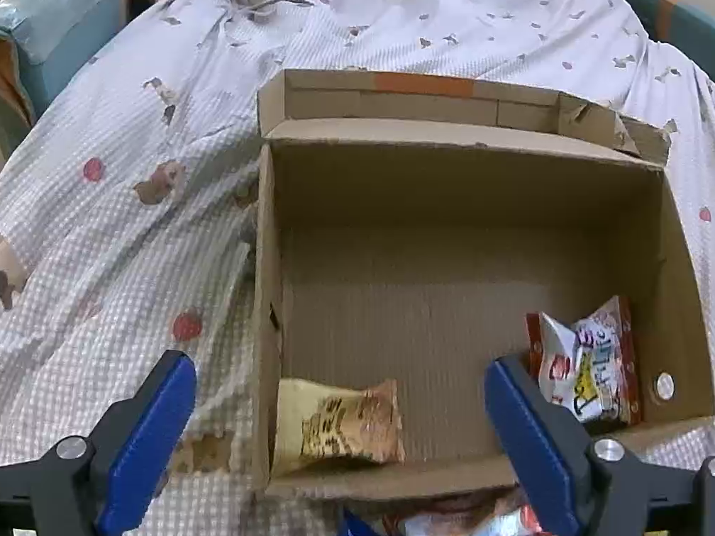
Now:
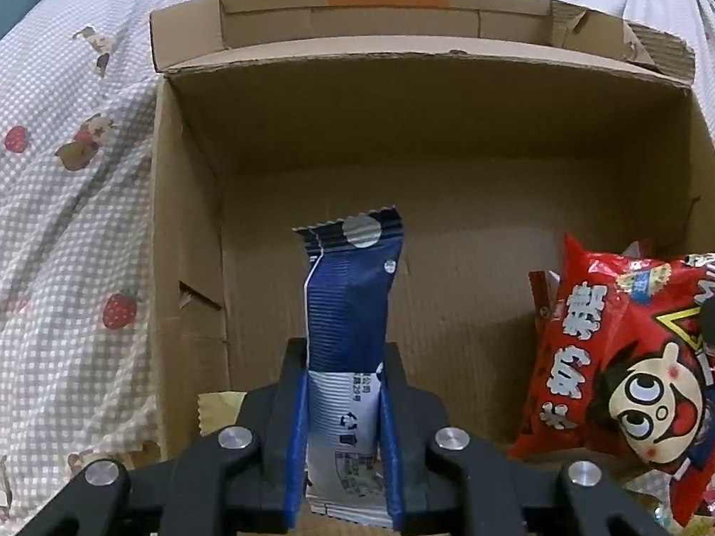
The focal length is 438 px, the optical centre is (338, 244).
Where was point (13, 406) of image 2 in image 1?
[79, 397]
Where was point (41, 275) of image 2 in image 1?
[112, 289]
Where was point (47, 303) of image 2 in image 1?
[120, 313]
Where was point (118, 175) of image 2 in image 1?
[187, 214]
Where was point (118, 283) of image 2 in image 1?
[186, 304]
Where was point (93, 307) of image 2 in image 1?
[163, 320]
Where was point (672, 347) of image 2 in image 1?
moved
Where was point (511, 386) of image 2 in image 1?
hidden
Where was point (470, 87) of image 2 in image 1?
[487, 171]
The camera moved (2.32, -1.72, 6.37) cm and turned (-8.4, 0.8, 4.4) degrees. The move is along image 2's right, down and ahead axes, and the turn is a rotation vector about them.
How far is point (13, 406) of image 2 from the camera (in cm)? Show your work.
Match in image 1: (79, 397)
Lens distortion: too large to triangulate
Depth by eye: about 20.2 cm
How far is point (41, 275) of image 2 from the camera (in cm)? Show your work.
Match in image 1: (112, 289)
Lens distortion: too large to triangulate
Depth by eye: about 25.0 cm
